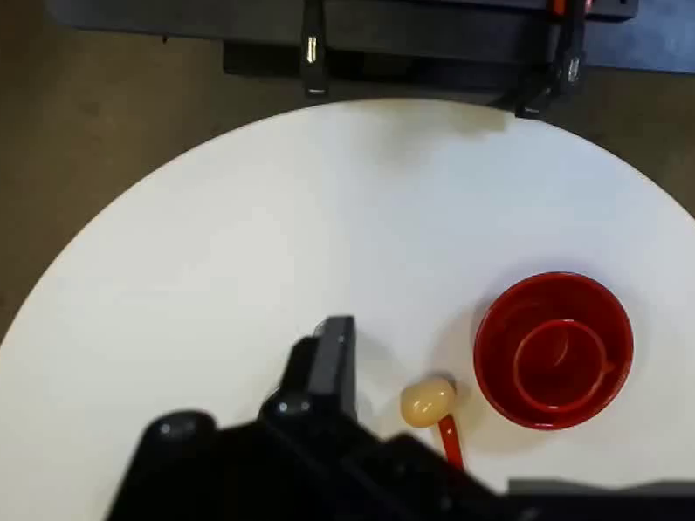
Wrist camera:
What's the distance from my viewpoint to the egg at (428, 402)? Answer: 63.9 cm
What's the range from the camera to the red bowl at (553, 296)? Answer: 62.1 cm
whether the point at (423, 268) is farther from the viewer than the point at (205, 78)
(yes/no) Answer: no
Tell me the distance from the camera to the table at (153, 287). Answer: 66.6 cm
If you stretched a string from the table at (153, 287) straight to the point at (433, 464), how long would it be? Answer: 61.0 cm
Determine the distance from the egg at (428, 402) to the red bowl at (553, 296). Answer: 16.5 cm
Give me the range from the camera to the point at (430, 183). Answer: 64.8 cm
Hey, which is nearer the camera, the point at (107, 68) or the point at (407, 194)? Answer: the point at (407, 194)
